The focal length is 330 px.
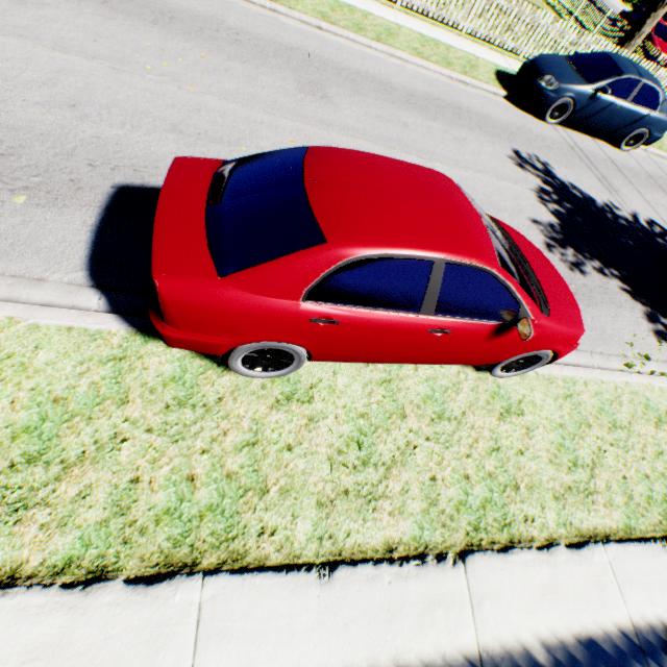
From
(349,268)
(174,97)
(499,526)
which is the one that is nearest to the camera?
(349,268)

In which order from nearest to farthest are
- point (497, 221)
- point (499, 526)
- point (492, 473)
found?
point (499, 526) → point (492, 473) → point (497, 221)

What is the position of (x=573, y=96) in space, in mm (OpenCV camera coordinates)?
(6550, -6465, 9094)

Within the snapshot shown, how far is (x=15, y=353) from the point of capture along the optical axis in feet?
9.16

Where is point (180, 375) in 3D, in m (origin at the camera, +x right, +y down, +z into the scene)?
(-1.42, 0.39, 3.11)

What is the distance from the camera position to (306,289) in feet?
8.15

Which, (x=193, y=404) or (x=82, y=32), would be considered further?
(x=82, y=32)

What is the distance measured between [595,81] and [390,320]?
36.9 ft

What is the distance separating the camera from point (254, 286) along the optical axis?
240 centimetres

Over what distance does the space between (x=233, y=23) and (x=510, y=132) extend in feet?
22.9

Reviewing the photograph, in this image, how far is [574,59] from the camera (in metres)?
9.55

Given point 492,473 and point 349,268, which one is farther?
point 492,473

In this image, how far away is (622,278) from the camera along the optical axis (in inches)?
262

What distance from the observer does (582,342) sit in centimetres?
530

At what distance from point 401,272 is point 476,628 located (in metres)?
3.06

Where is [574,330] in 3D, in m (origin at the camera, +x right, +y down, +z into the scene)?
(2.66, -0.03, 3.67)

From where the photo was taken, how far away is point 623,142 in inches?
405

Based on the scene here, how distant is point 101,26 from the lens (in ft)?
18.3

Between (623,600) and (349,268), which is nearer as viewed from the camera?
(349,268)

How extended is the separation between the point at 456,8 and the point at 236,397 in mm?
14745

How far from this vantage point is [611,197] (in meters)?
8.48

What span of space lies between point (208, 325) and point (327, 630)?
247 centimetres

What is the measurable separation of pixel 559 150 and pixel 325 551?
1106 centimetres
